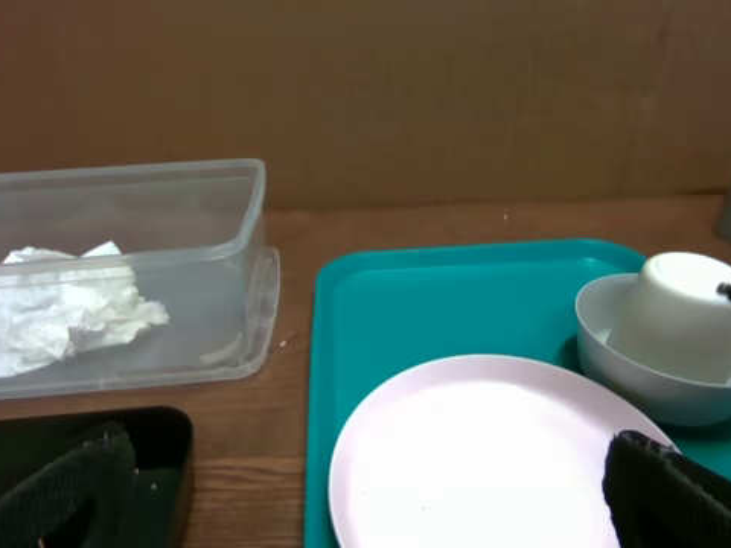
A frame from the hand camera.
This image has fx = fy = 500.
Question: The spot at pixel x=651, y=206 is how far from the camera?
A. 585 millimeters
B. 409 millimeters
Answer: A

Question: As seen in the photo, which lies farther from the camera: the spot at pixel x=226, y=142 or the spot at pixel x=379, y=320?
A. the spot at pixel x=379, y=320
B. the spot at pixel x=226, y=142
Answer: B

Question: what depth is the spot at pixel x=154, y=108 at
A. 325 millimeters
B. 1582 millimeters
C. 933 millimeters
D. 551 millimeters
Answer: D

Question: Camera distance of the spot at pixel x=29, y=370?
A. 88 millimeters
B. 347 millimeters
C. 44 millimeters
D. 174 millimeters
Answer: B

Question: What's the distance to the spot at pixel x=718, y=242 from the camera position?
A. 502 millimeters
B. 1014 millimeters
Answer: A

Question: Depth to the spot at pixel x=372, y=242, please.
A. 531 millimeters
B. 332 millimeters
Answer: A

